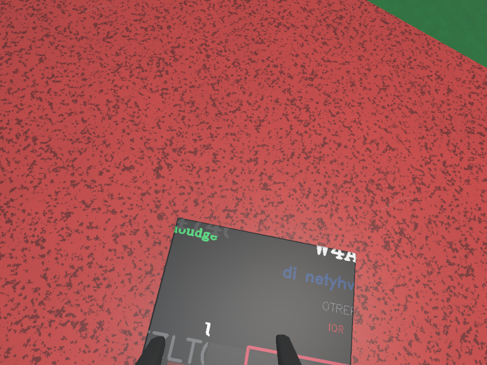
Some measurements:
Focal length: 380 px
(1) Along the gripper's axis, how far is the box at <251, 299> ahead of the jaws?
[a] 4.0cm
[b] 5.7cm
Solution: [a]
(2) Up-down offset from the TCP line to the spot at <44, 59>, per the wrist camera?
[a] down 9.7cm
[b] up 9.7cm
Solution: [b]
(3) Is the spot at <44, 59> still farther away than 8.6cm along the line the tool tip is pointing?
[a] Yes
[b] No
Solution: [a]
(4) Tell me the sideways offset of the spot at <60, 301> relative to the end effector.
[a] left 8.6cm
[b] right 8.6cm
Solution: [a]
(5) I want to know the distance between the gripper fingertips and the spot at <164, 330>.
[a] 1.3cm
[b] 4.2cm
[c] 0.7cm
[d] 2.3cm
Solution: [b]
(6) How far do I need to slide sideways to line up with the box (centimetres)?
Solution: Right 1.3cm.
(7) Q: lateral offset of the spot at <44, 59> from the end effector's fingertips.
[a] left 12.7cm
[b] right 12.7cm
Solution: [a]
